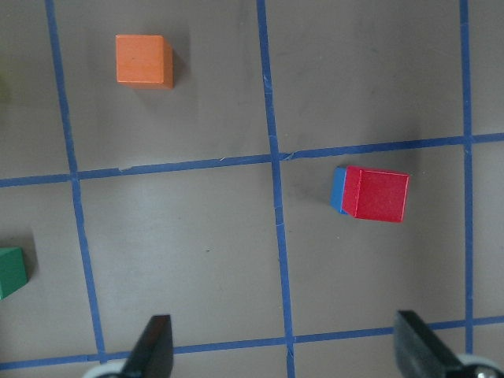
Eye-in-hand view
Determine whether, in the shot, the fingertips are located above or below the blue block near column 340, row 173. below
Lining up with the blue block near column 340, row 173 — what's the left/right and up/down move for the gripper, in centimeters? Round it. right 9, then up 5
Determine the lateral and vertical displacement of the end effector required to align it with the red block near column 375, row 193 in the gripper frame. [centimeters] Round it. right 11, then up 3
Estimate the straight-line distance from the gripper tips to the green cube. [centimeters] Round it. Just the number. 40
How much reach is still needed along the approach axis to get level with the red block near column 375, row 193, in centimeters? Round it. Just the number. 20
